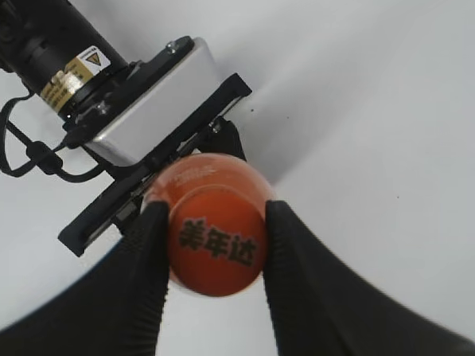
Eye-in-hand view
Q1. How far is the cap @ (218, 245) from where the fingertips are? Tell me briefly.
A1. Close to 0.5 inches.

